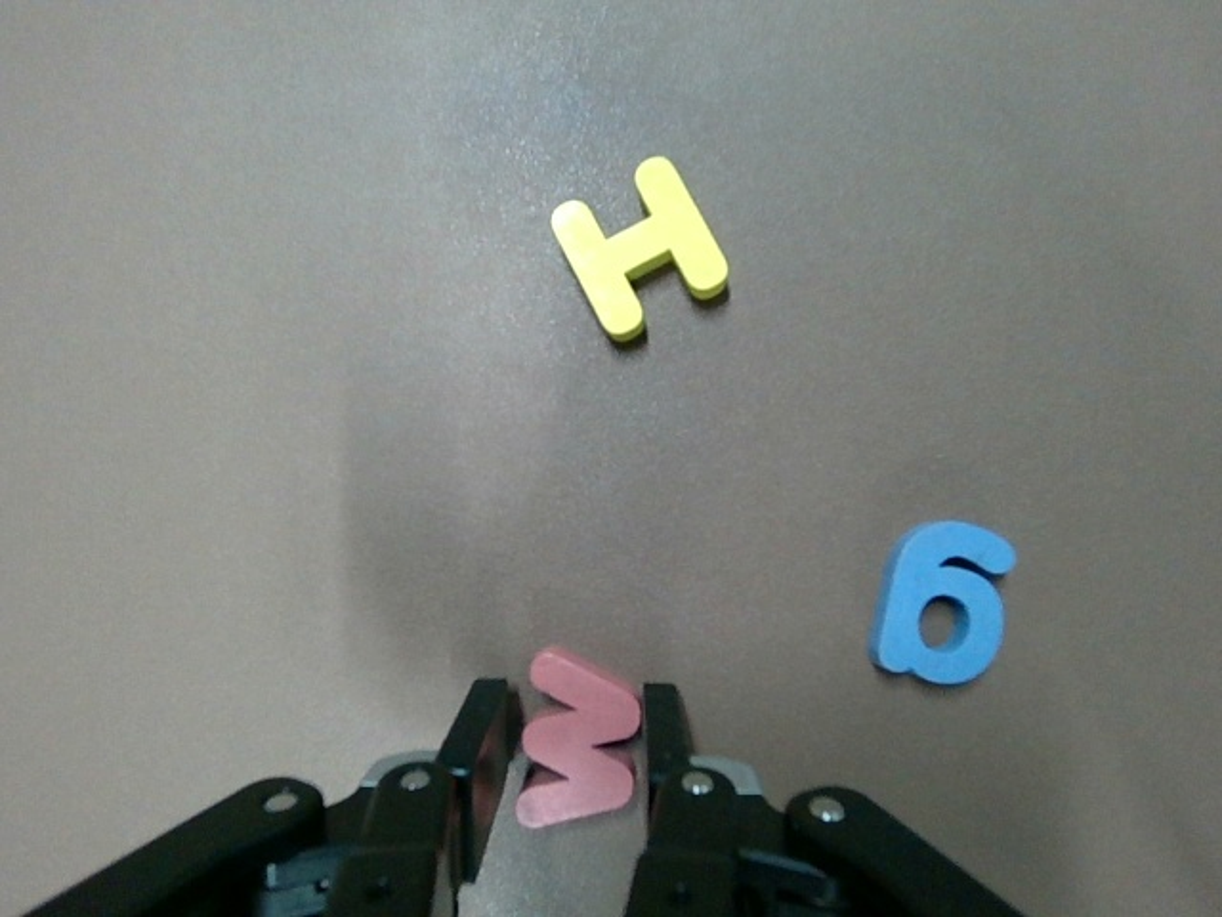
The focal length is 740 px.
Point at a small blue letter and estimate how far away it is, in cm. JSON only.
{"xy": [948, 562], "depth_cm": 15.4}
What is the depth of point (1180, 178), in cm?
15.9
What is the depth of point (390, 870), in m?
0.088
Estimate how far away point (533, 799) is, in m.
0.151
